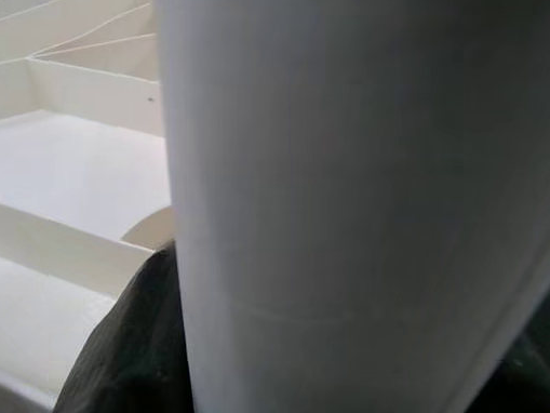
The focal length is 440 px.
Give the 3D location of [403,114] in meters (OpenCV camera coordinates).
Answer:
(0.014, -0.010, 0.047)

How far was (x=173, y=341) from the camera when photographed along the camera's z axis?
60 millimetres

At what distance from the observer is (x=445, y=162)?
5.1 centimetres

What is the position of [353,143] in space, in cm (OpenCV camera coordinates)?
(0.9, -0.7, 5.0)

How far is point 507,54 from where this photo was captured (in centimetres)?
4.6

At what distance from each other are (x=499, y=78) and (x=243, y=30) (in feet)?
0.09

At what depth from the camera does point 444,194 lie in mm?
52

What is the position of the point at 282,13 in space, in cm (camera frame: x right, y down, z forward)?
(0.1, -2.1, 4.7)

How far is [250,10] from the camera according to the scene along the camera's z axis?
0.05 metres

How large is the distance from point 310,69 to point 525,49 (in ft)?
0.07

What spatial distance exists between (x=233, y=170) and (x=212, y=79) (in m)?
0.01

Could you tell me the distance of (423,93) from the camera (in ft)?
0.15

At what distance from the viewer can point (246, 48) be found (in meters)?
0.05

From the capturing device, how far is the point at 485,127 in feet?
0.16

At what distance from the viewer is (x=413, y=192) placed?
0.05m

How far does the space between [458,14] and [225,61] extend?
0.085 ft
